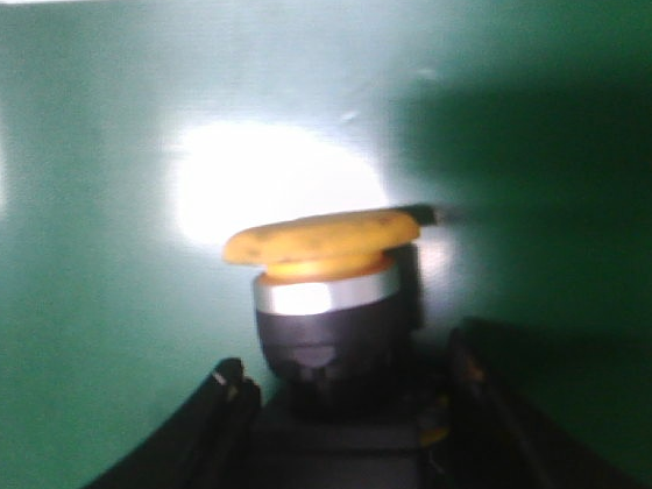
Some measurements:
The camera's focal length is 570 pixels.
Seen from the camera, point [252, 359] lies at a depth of 14cm.
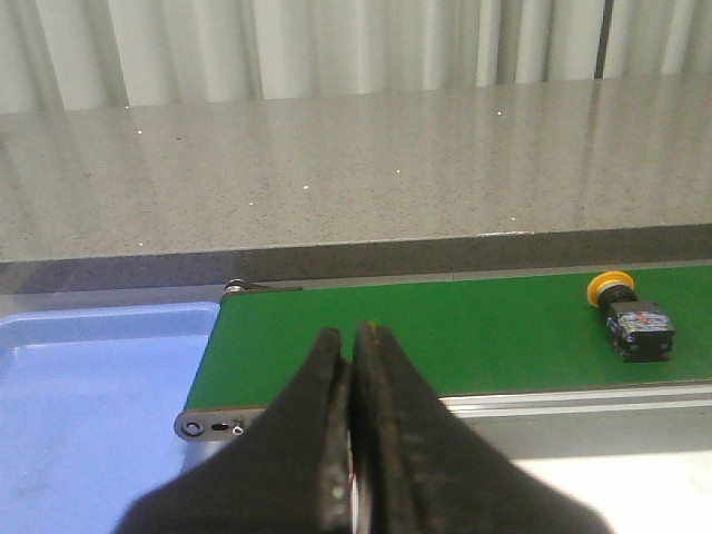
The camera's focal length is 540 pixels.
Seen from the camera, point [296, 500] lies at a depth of 6cm.
